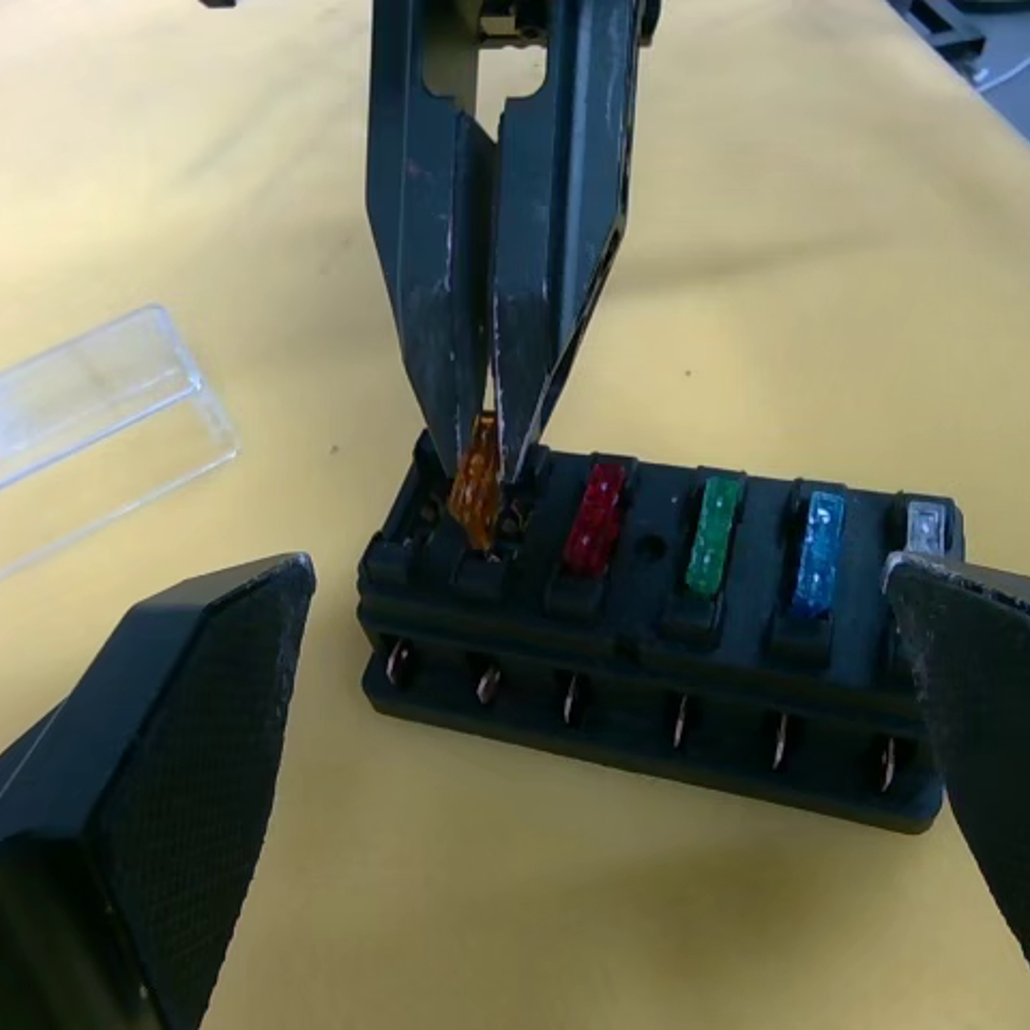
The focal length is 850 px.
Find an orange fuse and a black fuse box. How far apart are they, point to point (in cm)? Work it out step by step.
Orange fuse: pixel (477, 498), depth ≈ 12.5 cm
Black fuse box: pixel (625, 670), depth ≈ 12.9 cm
Gap across the image ≈ 3.4 cm
Depth gap = 12.9 - 12.5 = 0.4 cm
Straight-line distance = √(gap across the image² + depth gap²) = √(3.4² + 0.4²) = 3.4 cm
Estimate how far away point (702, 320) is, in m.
0.209
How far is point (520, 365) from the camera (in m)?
0.114
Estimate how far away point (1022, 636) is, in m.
0.074
